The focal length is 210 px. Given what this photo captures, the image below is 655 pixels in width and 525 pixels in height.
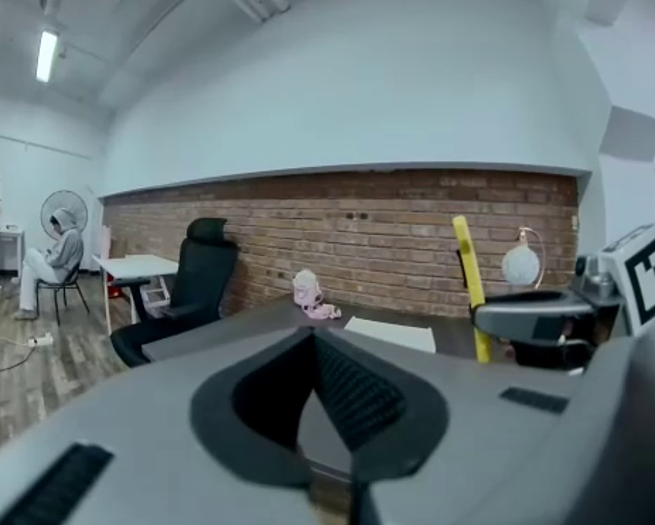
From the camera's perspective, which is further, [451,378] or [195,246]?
[195,246]

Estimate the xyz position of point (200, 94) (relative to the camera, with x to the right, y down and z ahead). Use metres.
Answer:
(-1.063, -1.368, 1.251)

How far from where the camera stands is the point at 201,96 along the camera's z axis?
1.243 m

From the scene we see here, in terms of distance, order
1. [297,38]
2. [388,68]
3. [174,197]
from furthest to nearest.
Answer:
[174,197] → [297,38] → [388,68]

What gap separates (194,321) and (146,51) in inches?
120.81

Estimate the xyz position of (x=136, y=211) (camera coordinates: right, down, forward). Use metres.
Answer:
(-2.261, -0.517, 1.937)

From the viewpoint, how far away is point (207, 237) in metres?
1.209

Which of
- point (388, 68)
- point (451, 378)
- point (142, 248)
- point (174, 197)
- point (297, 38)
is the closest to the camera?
point (451, 378)

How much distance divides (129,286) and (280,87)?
4.921ft

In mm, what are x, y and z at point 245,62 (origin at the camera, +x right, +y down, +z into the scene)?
(-588, -1425, 1064)

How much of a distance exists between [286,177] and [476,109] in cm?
102.8

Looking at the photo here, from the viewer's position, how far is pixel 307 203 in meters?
1.128

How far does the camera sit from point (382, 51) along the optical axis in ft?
2.489

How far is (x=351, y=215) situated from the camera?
1048 millimetres

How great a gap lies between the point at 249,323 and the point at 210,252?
700mm

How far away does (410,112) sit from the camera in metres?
0.767

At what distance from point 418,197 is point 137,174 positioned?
263.9 cm

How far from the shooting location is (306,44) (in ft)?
2.932

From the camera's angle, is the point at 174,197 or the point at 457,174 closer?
the point at 457,174

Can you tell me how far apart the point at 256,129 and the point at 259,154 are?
17.9 centimetres

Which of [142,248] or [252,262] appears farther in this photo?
[142,248]

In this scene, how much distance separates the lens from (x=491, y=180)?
2.613 feet

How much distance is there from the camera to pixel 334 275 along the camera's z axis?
1107mm
